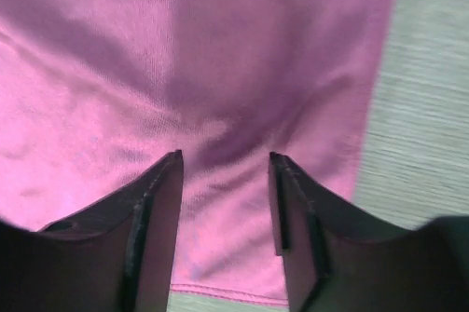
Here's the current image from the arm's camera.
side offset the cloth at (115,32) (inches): 1.8 to the left
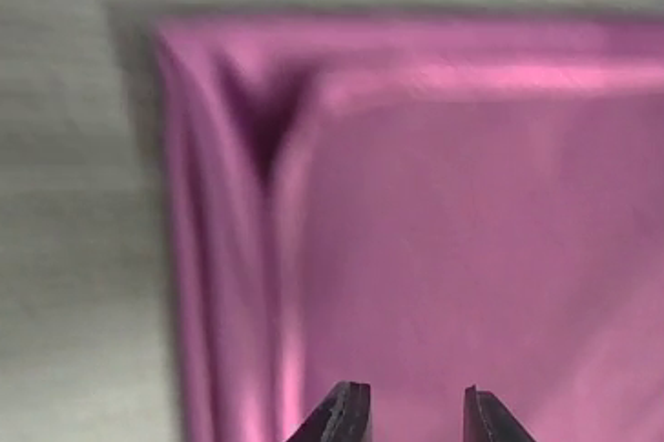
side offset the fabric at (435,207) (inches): 0.2 to the right
